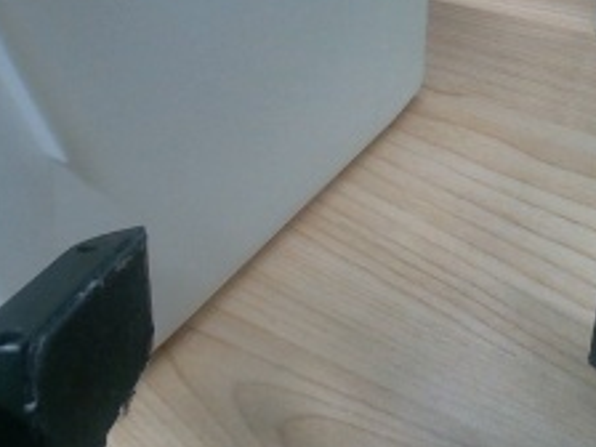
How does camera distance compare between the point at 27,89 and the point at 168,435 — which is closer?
the point at 27,89

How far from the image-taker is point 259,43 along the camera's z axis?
5.01 inches

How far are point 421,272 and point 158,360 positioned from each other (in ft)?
0.236

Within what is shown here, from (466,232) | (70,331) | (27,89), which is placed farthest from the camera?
(466,232)

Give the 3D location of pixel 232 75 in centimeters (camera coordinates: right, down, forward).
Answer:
(-1.4, -3.2, 12.5)

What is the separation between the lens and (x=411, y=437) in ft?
0.407

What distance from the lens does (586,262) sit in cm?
14.9

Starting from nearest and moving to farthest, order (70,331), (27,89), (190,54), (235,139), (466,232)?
(70,331), (27,89), (190,54), (235,139), (466,232)

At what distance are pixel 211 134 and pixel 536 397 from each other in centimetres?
9.2

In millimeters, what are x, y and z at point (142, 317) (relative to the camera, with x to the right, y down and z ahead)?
(-24, 15, 90)

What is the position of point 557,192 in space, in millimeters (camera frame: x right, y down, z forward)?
(76, -9, 167)

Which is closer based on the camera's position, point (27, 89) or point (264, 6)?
point (27, 89)

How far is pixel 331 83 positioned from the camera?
0.155 metres

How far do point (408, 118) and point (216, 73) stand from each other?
9.7cm

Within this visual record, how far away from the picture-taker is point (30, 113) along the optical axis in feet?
0.300

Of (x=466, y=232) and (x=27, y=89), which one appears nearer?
(x=27, y=89)

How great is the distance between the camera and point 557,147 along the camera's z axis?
18.0 centimetres

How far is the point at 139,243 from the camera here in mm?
93

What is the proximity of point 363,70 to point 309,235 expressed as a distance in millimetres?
50

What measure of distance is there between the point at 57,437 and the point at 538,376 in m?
0.105

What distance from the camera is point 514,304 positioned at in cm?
14.3

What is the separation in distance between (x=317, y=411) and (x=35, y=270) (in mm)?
70

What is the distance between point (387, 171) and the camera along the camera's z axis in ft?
0.600
